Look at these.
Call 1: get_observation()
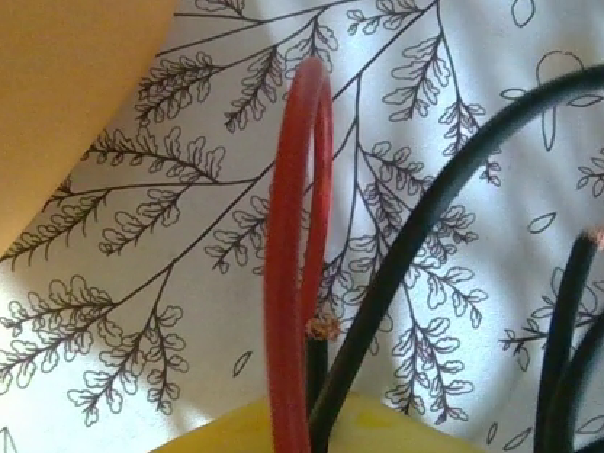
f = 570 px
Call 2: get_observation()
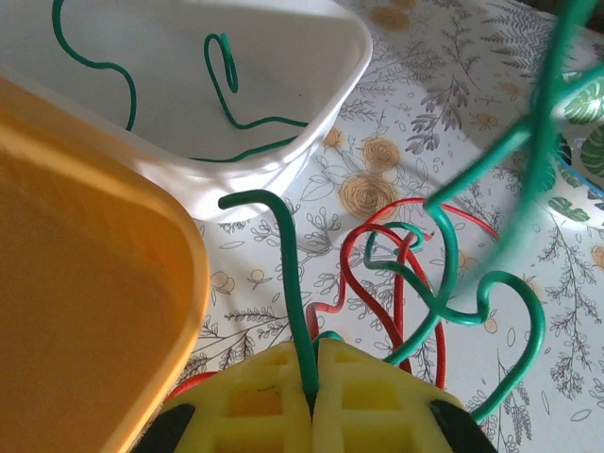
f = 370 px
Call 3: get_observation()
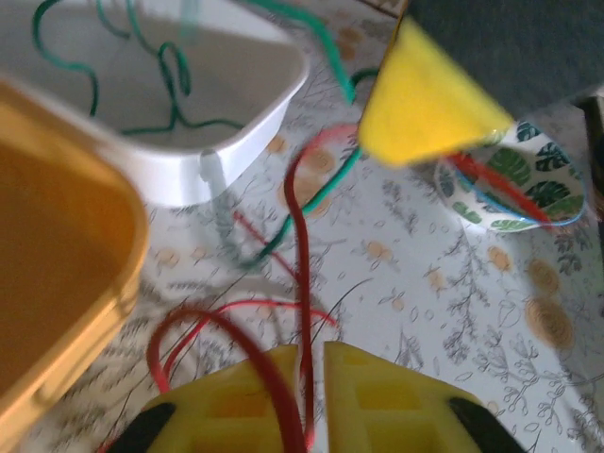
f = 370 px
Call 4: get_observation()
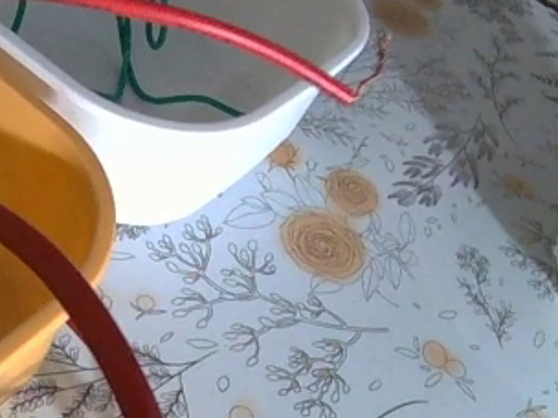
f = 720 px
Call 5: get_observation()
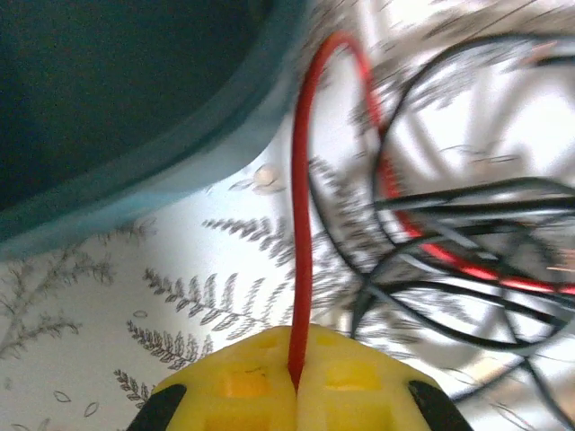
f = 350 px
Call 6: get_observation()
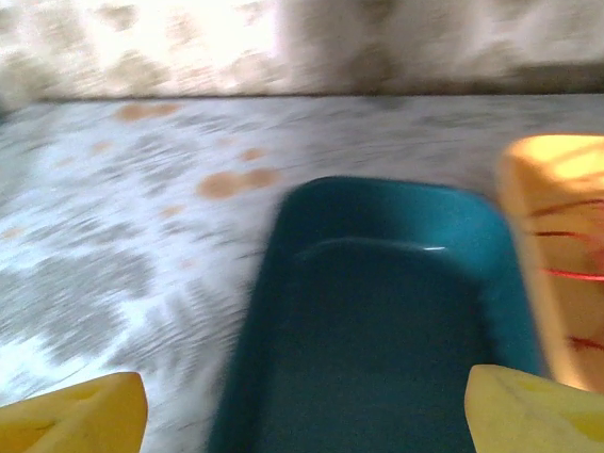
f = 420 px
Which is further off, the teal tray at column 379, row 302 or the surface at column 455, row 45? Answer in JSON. {"answer": "surface at column 455, row 45"}
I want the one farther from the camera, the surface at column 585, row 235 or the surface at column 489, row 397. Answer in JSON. {"answer": "surface at column 585, row 235"}
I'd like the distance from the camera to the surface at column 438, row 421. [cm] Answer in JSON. {"answer_cm": 25.2}
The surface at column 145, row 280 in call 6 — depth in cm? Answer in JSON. {"answer_cm": 33.5}
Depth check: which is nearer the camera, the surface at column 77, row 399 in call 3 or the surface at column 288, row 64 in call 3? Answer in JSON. {"answer": "surface at column 77, row 399 in call 3"}
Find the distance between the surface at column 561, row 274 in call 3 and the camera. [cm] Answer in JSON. {"answer_cm": 29.6}
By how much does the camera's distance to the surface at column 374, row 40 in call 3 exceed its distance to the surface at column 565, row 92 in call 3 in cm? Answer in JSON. {"answer_cm": 35.6}
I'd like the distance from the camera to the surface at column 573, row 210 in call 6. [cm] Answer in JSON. {"answer_cm": 36.4}
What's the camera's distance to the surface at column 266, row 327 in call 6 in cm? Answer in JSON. {"answer_cm": 27.3}
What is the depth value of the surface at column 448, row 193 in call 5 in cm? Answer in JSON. {"answer_cm": 11.5}
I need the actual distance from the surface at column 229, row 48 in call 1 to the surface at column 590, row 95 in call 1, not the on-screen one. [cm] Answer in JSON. {"answer_cm": 6.7}
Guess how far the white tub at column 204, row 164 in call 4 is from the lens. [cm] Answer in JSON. {"answer_cm": 24.8}
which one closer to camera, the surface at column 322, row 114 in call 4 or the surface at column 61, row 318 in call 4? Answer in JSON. {"answer": "surface at column 61, row 318 in call 4"}
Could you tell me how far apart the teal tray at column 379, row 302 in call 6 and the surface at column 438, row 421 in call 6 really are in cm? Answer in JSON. {"answer_cm": 9.0}
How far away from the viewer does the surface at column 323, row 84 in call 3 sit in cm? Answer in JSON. {"answer_cm": 35.9}
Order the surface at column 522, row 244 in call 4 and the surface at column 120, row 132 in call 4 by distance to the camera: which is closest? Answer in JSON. {"answer": "surface at column 120, row 132 in call 4"}
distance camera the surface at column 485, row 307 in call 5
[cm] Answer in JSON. {"answer_cm": 11.4}
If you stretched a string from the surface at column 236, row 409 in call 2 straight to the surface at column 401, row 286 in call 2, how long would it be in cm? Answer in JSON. {"answer_cm": 15.0}
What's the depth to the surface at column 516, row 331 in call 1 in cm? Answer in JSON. {"answer_cm": 9.8}
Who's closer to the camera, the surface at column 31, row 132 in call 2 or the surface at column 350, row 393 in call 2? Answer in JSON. {"answer": "surface at column 350, row 393 in call 2"}
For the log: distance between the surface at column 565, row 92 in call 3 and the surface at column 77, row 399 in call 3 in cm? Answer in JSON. {"answer_cm": 21.8}
